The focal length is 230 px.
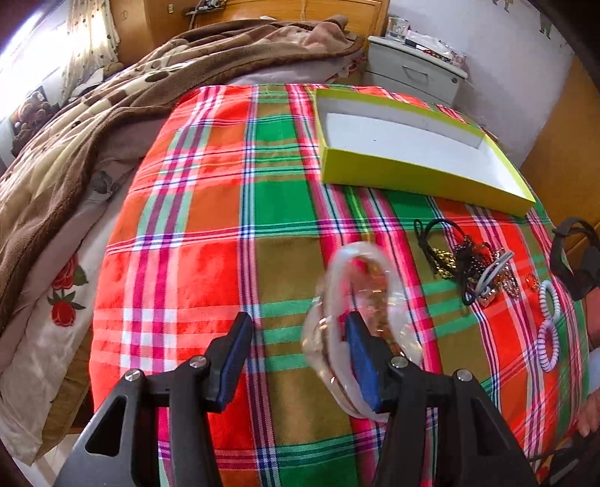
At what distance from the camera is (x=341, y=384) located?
10.6cm

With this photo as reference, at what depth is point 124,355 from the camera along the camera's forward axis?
0.10 meters

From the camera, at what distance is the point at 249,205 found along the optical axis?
0.546 feet

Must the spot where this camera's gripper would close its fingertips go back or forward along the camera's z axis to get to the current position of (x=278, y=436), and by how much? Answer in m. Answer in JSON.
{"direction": "back", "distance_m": 0.036}

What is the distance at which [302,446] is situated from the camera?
0.301 feet

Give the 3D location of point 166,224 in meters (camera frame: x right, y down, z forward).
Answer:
(-0.099, -0.026, 0.154)

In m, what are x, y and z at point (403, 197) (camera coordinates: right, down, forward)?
(0.093, -0.052, 0.180)

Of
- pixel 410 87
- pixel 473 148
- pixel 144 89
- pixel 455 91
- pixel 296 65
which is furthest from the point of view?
pixel 410 87

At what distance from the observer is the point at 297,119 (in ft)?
0.77

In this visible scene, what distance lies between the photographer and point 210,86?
0.27 meters

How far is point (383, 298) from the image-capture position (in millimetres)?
127

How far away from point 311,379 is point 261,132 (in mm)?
229

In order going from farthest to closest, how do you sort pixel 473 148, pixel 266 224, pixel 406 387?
pixel 473 148
pixel 266 224
pixel 406 387

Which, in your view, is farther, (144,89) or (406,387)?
(144,89)

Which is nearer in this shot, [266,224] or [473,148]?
[266,224]

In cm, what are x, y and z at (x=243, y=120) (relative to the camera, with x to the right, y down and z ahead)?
(-6.3, -16.2, 23.2)

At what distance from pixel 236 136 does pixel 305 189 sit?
0.351 feet

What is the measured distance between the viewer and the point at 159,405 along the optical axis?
0.200ft

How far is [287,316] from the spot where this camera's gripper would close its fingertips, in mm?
6

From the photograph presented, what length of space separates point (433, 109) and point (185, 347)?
480 mm

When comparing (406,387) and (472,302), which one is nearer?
(406,387)

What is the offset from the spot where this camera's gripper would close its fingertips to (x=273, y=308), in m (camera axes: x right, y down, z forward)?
(-0.013, -0.006, -0.001)

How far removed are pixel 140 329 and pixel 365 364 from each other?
0.423ft

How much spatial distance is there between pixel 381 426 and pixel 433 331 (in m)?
0.07

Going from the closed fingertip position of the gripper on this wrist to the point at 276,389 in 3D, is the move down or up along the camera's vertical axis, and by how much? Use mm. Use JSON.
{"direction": "down", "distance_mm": 35}

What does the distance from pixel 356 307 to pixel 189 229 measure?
0.12m

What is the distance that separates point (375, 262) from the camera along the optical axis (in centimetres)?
13.2
